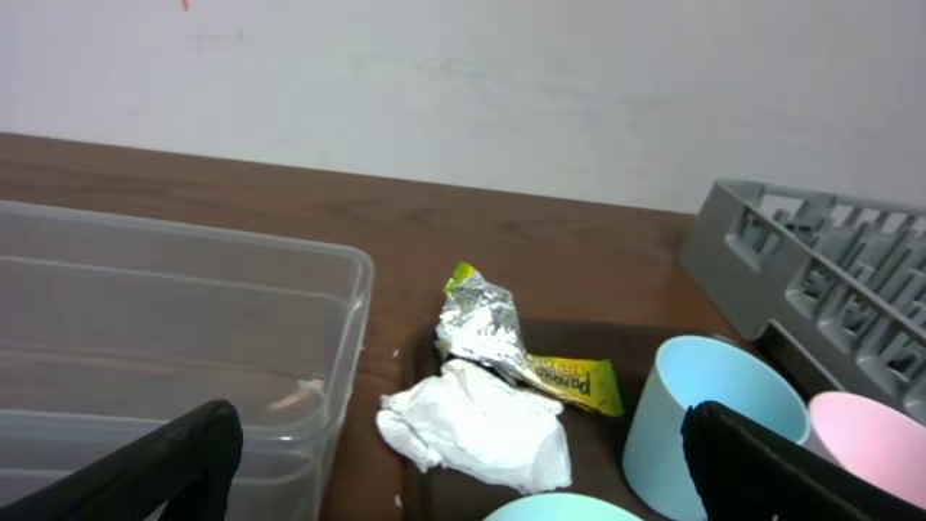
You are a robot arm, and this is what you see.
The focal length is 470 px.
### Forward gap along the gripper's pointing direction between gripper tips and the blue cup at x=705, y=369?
5.9in

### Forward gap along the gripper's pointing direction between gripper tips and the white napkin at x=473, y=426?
5.2in

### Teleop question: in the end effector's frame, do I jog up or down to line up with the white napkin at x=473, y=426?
down

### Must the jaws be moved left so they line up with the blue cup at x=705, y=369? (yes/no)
no

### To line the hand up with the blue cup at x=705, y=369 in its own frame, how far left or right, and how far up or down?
right: 5.5in / down: 4.2in

